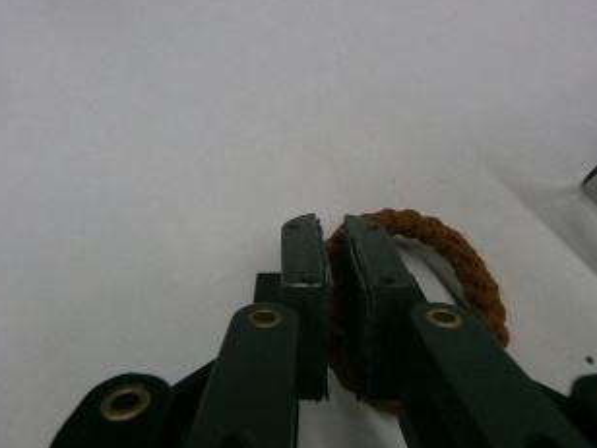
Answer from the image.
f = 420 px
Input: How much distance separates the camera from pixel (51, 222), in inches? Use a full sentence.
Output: From the viewpoint of this photo, pixel (51, 222) is 4.9 inches away.
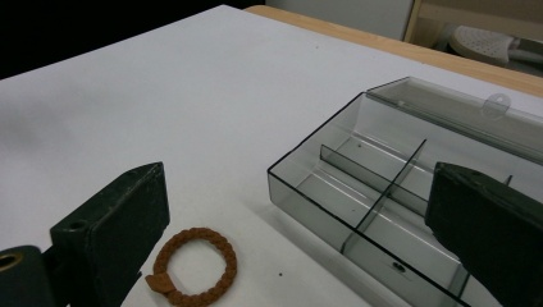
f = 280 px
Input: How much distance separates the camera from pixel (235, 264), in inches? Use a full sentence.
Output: From the viewpoint of this photo, pixel (235, 264) is 6.9 inches away.
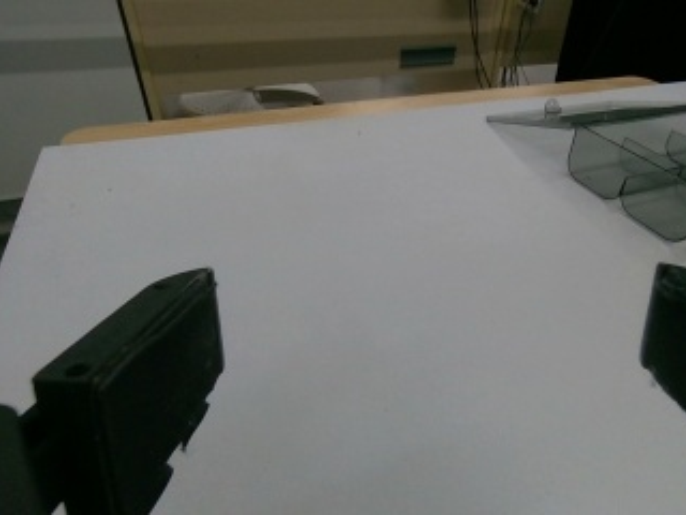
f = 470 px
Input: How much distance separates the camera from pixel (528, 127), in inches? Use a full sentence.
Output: From the viewpoint of this photo, pixel (528, 127) is 18.2 inches away.
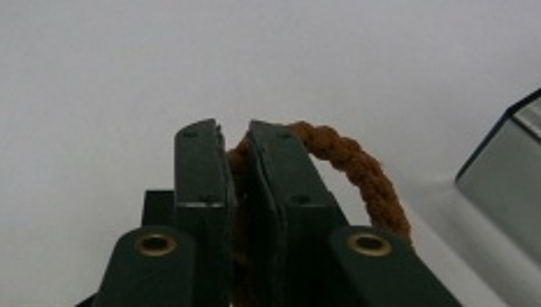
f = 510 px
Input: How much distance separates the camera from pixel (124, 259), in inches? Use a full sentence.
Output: From the viewpoint of this photo, pixel (124, 259) is 2.6 inches away.
